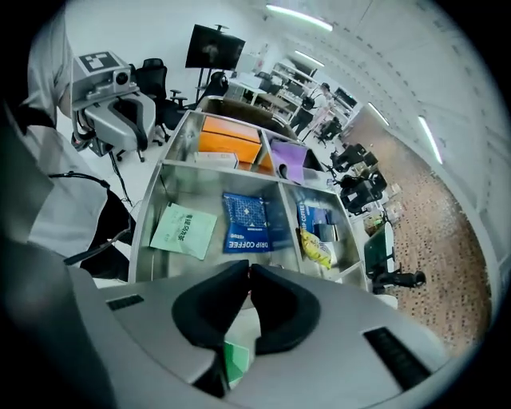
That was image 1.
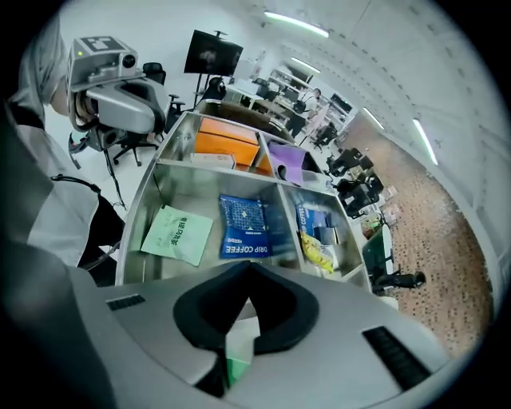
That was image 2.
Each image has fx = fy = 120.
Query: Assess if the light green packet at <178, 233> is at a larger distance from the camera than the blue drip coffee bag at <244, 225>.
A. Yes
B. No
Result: B
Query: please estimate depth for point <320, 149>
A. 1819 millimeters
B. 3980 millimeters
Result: B
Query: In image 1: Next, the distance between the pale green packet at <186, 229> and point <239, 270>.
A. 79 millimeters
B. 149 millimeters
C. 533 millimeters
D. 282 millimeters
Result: B
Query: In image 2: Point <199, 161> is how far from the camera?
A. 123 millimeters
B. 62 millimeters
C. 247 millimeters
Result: C
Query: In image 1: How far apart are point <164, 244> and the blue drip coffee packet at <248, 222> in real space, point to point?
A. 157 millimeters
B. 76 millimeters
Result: A
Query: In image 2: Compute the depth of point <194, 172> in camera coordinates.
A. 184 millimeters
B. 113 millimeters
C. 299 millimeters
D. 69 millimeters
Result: A
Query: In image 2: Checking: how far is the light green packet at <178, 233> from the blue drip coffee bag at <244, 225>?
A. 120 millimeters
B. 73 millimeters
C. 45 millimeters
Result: A
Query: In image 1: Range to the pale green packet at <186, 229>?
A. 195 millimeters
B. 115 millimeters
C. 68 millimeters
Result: A
